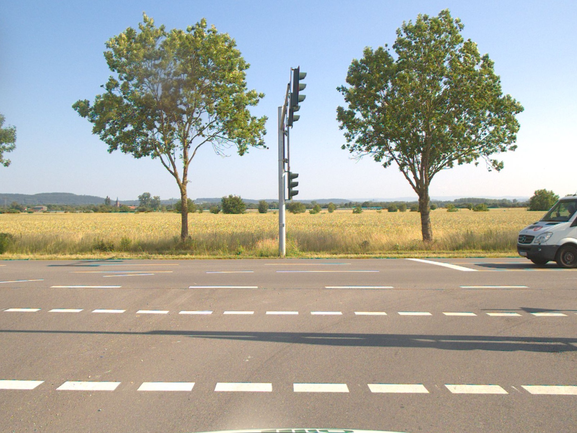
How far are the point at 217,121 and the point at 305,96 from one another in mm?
13487

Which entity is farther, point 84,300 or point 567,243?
point 567,243

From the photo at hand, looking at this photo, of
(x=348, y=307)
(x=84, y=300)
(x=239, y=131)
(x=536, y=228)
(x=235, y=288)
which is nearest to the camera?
(x=348, y=307)

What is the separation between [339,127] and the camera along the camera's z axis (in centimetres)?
3534

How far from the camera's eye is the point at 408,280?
14306mm

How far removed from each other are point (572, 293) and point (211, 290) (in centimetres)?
731

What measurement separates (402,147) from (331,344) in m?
27.4

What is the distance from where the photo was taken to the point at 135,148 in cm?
3526

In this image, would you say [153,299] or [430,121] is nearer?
[153,299]

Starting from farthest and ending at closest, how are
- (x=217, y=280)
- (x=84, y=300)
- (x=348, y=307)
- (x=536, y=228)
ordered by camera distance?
(x=536, y=228), (x=217, y=280), (x=84, y=300), (x=348, y=307)

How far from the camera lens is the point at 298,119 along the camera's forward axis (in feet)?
73.3

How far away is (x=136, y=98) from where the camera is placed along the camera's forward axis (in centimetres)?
3122

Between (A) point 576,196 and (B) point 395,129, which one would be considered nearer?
(A) point 576,196

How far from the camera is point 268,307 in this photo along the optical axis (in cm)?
981

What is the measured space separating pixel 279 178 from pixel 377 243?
1313 centimetres

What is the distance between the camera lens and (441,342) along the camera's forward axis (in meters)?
7.01

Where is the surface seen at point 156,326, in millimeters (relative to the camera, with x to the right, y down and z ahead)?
(-1831, 1453, 8039)

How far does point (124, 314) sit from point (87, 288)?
3.99 m

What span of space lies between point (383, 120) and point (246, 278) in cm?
1981

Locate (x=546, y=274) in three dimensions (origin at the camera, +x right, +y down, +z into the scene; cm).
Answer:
(689, 147, 1568)

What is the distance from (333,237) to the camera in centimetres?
3572

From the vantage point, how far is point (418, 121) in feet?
103

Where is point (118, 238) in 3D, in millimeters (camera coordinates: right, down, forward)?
(-11178, 1362, 38149)
